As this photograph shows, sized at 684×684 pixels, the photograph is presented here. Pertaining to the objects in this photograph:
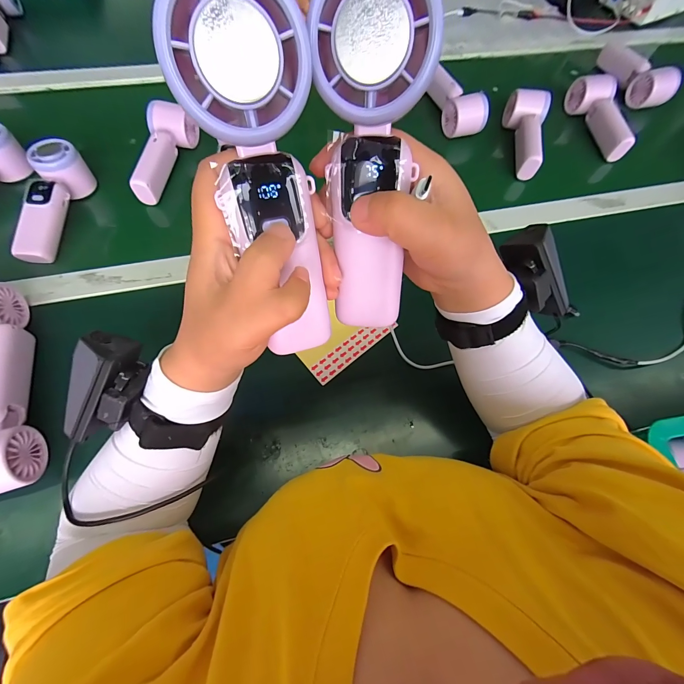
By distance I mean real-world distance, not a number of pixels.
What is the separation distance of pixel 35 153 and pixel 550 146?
0.86 meters

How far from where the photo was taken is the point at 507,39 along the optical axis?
692mm

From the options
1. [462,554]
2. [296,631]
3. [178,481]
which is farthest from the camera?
[178,481]

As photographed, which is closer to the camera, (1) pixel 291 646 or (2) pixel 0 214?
(1) pixel 291 646

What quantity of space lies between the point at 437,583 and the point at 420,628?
0.03 metres

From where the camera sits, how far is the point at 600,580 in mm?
163

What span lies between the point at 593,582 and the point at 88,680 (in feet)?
0.80

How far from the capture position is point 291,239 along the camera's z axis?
0.16 metres

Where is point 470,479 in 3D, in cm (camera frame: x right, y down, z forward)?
(9.9, 10.6, 24.8)

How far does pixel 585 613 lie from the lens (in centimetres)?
15.3

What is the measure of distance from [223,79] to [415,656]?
26.4cm

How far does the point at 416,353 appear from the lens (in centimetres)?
37.4

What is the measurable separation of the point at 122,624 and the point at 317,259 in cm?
22.1

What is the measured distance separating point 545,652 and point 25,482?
40.9 cm

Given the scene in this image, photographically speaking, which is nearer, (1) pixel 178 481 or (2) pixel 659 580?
(2) pixel 659 580

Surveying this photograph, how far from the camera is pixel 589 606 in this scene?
0.15 m

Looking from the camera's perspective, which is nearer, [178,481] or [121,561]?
[121,561]

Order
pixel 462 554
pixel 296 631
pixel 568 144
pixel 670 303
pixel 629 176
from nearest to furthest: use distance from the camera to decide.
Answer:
1. pixel 296 631
2. pixel 462 554
3. pixel 670 303
4. pixel 568 144
5. pixel 629 176

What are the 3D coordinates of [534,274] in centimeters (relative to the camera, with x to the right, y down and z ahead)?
(13.7, -4.8, 23.0)

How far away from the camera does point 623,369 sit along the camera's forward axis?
38.9cm

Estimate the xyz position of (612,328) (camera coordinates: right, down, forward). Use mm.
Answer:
(382, -20, 456)

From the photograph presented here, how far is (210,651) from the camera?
0.16 metres

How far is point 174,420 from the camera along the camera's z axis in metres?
0.21
